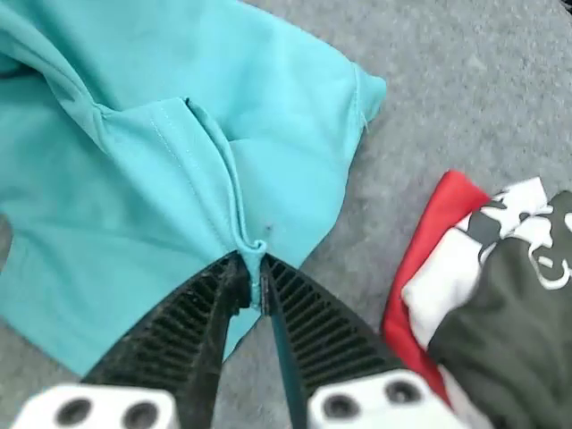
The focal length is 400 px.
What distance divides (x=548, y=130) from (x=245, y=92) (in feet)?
0.808

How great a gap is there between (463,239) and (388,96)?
0.352 feet

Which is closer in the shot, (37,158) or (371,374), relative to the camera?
(371,374)

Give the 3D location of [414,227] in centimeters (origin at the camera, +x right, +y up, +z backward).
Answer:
(8.9, -1.3, -27.2)

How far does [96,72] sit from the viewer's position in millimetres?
212

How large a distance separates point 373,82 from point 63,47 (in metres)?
0.171

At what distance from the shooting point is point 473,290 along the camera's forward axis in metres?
0.234

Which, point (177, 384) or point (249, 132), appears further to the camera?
point (249, 132)

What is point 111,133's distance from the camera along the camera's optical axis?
0.614 ft

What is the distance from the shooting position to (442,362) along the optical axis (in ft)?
0.695

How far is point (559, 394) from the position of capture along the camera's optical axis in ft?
0.626

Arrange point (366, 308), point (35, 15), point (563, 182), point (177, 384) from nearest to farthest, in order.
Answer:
point (177, 384), point (35, 15), point (366, 308), point (563, 182)

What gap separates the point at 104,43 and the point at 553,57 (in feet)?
1.110

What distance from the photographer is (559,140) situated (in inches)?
12.62

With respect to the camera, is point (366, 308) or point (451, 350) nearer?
point (451, 350)

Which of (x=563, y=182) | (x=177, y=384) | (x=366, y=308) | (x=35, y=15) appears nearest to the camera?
(x=177, y=384)

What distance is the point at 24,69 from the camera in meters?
0.210

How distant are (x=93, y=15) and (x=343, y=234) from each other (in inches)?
7.33

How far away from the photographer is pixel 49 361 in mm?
204

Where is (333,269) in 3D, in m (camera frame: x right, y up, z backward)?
(0.033, -0.038, -0.252)

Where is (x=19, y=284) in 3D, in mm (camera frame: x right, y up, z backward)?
(-131, -38, -204)

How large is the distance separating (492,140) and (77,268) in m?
0.287

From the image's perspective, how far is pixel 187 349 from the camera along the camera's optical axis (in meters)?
0.090
